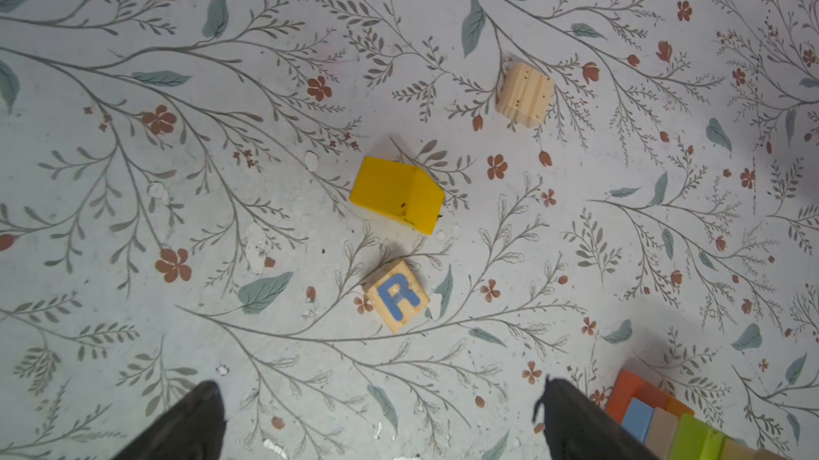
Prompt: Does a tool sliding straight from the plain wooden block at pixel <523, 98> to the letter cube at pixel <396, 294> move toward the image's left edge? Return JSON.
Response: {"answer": "yes"}

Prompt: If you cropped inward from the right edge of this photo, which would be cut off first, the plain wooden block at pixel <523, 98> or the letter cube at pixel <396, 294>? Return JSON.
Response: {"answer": "the plain wooden block"}

